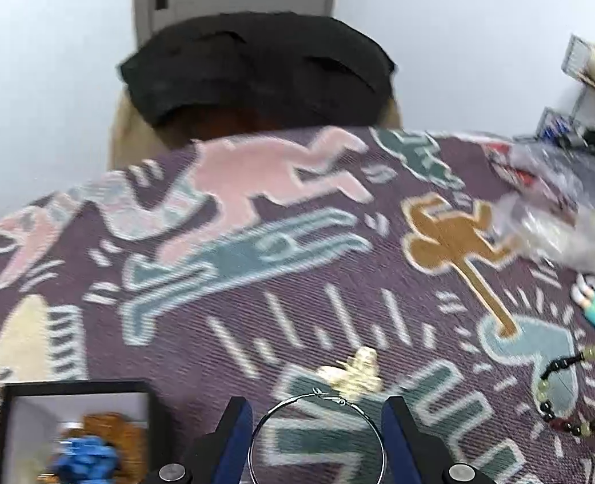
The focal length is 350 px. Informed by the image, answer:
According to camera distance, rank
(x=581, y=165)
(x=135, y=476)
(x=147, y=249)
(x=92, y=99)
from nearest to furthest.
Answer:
1. (x=135, y=476)
2. (x=147, y=249)
3. (x=581, y=165)
4. (x=92, y=99)

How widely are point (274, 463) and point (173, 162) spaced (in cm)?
31.2

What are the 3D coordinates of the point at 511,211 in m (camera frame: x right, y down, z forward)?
(0.237, -0.044, 0.344)

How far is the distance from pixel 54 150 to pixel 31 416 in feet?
5.119

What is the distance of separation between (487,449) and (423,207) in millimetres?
260

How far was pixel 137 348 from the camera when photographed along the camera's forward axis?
0.750 ft

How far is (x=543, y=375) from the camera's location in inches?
8.73

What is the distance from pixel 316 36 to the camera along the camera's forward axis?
0.555 metres

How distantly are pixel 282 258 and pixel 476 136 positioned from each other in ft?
1.487

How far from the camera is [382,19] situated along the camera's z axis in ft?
3.850

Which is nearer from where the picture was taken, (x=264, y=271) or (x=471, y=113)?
(x=264, y=271)

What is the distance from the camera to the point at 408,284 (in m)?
0.288

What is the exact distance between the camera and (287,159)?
0.397 m

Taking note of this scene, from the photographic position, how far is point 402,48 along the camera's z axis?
1131 millimetres

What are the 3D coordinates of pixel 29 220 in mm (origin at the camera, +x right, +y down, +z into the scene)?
(-298, -42, 311)

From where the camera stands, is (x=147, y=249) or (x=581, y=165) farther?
(x=581, y=165)

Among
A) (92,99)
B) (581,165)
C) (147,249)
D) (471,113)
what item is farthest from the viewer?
(92,99)

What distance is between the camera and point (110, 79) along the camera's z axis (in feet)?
4.071

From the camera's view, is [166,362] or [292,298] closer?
[166,362]

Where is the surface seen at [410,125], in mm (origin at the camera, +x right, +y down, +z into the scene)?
(409, -452, 1224)

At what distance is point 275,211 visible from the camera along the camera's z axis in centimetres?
35.1

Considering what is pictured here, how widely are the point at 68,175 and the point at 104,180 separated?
1.390 metres

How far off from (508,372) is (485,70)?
0.960 meters
